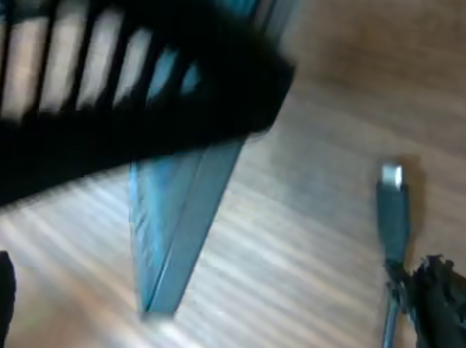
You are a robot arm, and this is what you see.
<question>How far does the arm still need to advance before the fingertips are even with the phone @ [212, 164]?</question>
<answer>1.1 cm</answer>
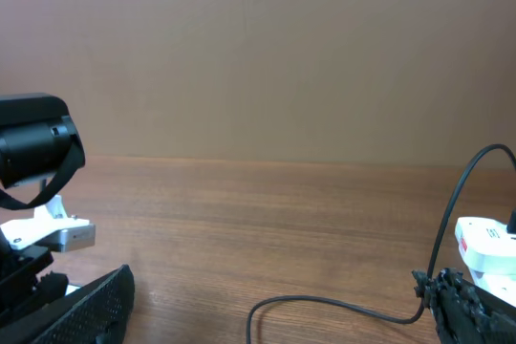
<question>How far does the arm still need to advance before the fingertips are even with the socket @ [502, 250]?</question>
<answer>16.6 cm</answer>
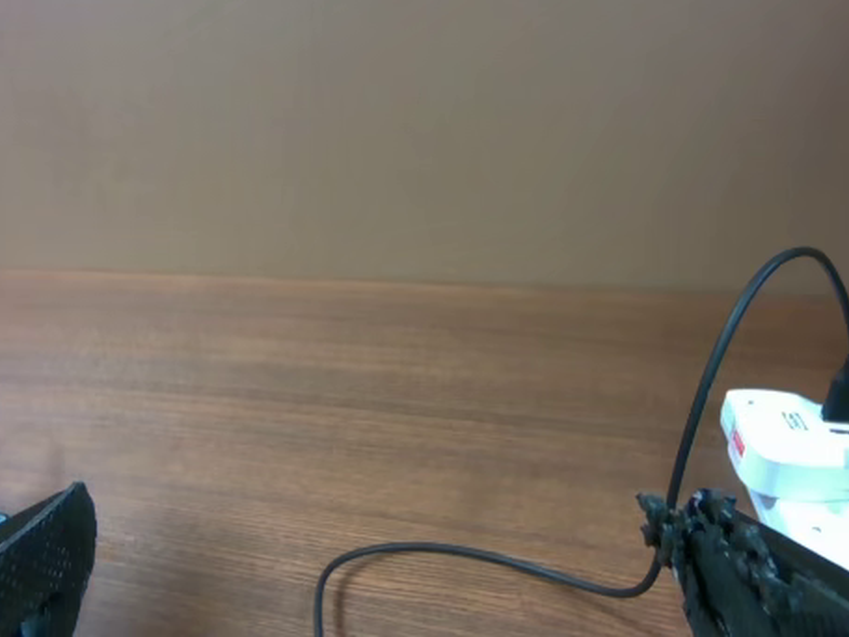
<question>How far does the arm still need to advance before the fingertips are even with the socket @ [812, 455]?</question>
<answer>16.6 cm</answer>
